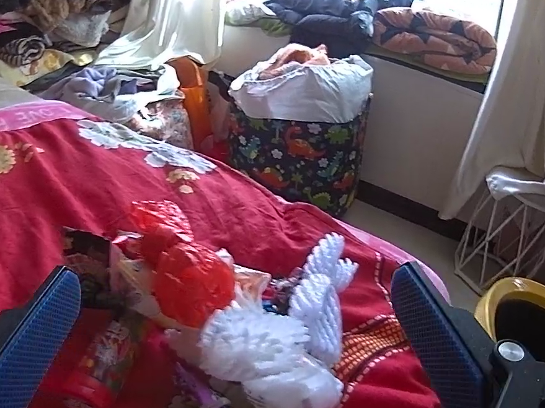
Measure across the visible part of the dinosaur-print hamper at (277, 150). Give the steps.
Actual span ≈ 50.4 cm
Edges: (229, 148), (361, 156)
Apparent span = √((361 − 229)² + (156 − 148)²) = 132 px
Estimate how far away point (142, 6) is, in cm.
171.4
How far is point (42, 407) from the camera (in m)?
0.198
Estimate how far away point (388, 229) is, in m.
1.479
